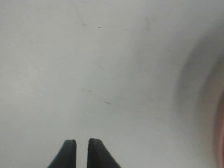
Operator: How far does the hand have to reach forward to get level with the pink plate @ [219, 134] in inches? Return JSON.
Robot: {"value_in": 3.6}
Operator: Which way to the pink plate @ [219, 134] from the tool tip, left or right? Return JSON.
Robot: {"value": "right"}
